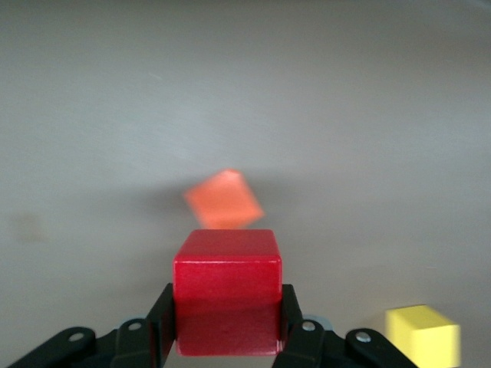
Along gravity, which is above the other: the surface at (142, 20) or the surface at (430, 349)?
It's the surface at (430, 349).

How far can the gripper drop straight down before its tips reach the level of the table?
I'd estimate 16.0 centimeters.

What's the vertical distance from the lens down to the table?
The camera is at 31.9 centimeters.

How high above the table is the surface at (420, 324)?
It's 3.4 centimeters up.

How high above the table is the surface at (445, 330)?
Its height is 4.5 centimeters.

